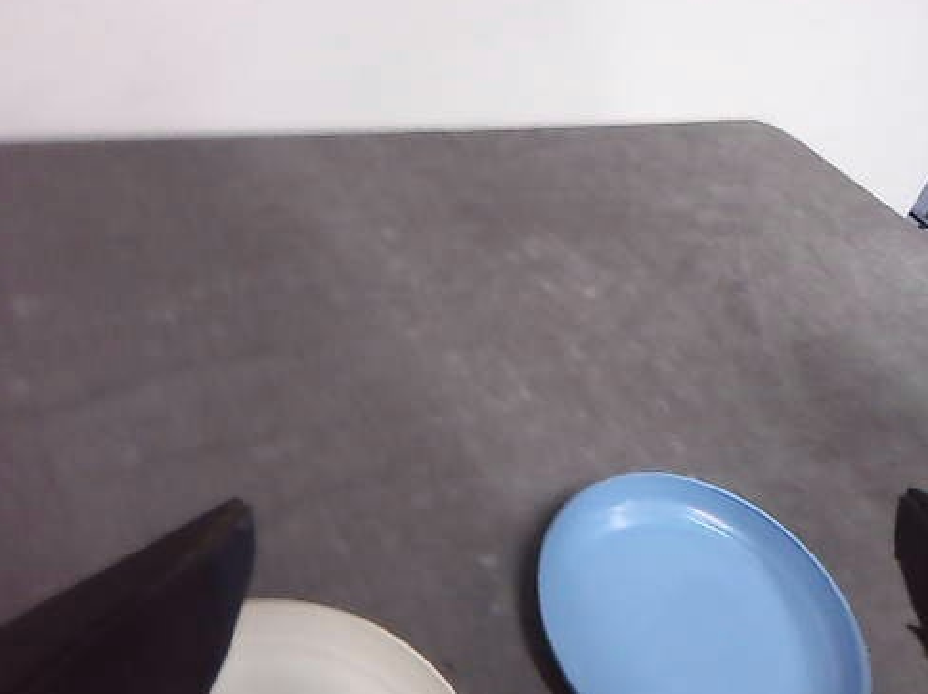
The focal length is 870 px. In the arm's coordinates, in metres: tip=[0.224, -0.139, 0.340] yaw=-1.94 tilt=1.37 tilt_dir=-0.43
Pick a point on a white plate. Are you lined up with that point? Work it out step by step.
White plate: at (320, 691)
Where the gripper would land if it went straight down: below the image
Offset right in the image ~ -0.044 m
Offset up in the image ~ 0.164 m
Image right, in the arm's axes = (cos(yaw), sin(yaw)) = (cos(-1.94), sin(-1.94)) = (-0.361, -0.933)
Image up, in the arm's axes = (-sin(yaw), cos(yaw)) = (0.933, -0.361)
Move = offset right * image right + offset up * image up = -0.044 * (-0.361, -0.933) + 0.164 * (0.933, -0.361) = (0.169, -0.018) m
Target = tip + move = (0.224, -0.139) + (0.169, -0.018) = (0.393, -0.157) m
Distance to move = sqrt(0.169**2 + (-0.018)**2) = 0.170 m
Lined up (within 0.02 m)? 0.170 >= 0.02, so no
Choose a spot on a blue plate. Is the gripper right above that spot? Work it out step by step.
Blue plate: at (703, 633)
Where the gripper would land if it went straight down: below the image
Offset right in the image ~ 0.157 m
Offset up in the image ~ 0.239 m
Image right, in the arm's axes = (cos(yaw), sin(yaw)) = (cos(-1.94), sin(-1.94)) = (-0.361, -0.933)
Image up, in the arm's axes = (-sin(yaw), cos(yaw)) = (0.933, -0.361)
Move = offset right * image right + offset up * image up = 0.157 * (-0.361, -0.933) + 0.239 * (0.933, -0.361) = (0.166, -0.233) m
Target = tip + move = (0.224, -0.139) + (0.166, -0.233) = (0.390, -0.372) m
Distance to move = sqrt(0.166**2 + (-0.233)**2) = 0.286 m
Lined up (within 0.02 m)? 0.286 >= 0.02, so no
